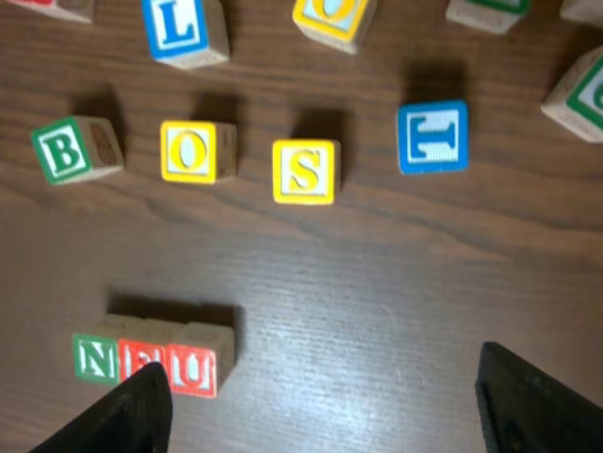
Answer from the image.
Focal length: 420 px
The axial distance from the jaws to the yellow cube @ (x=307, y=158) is 12.7 cm.
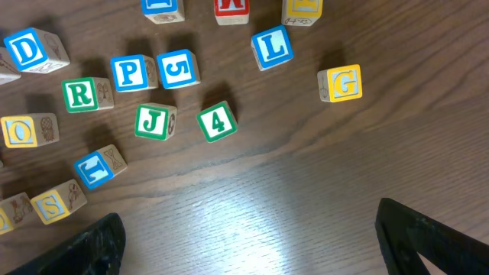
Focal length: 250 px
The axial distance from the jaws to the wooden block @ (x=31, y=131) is 13.9 cm.
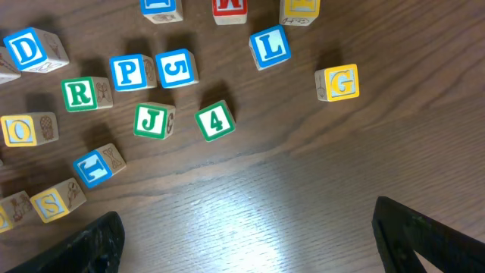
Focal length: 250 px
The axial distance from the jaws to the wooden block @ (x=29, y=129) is 13.9 cm.
